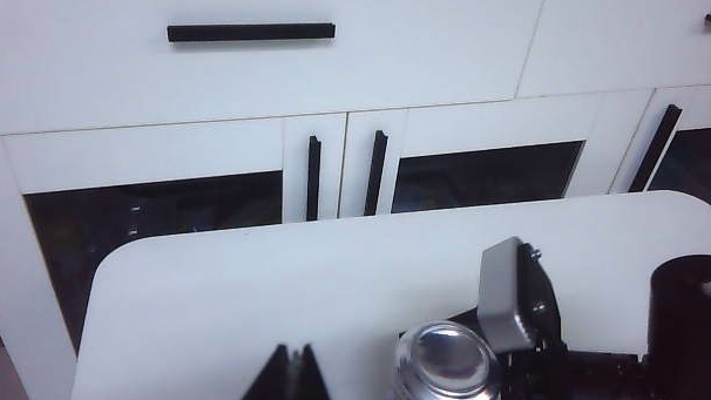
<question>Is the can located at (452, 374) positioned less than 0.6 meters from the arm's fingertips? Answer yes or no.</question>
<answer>Yes</answer>
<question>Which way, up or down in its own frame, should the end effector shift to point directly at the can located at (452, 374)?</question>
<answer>Down</answer>
